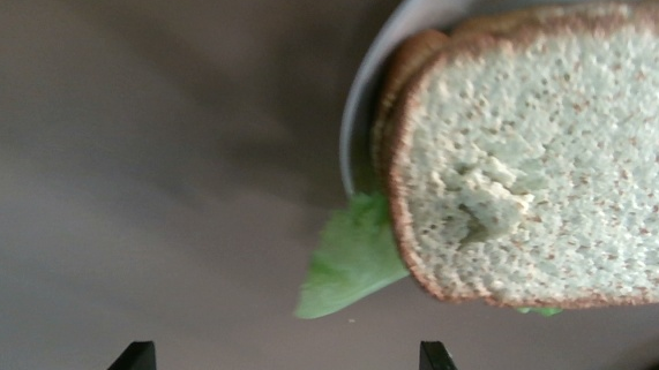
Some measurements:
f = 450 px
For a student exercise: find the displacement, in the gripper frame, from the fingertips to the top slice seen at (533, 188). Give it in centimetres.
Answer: 8.9 cm right / 6.0 cm up / 0.4 cm forward
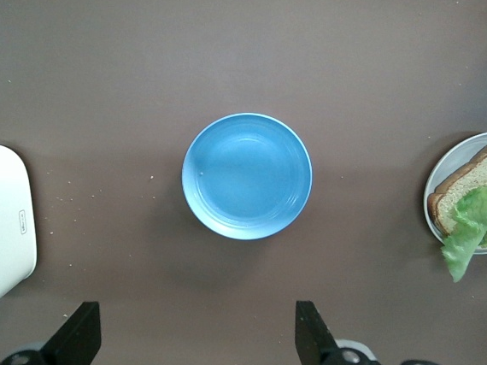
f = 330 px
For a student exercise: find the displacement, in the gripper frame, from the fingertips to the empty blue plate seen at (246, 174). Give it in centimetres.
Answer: 5.2 cm right / 4.4 cm up / 36.6 cm forward
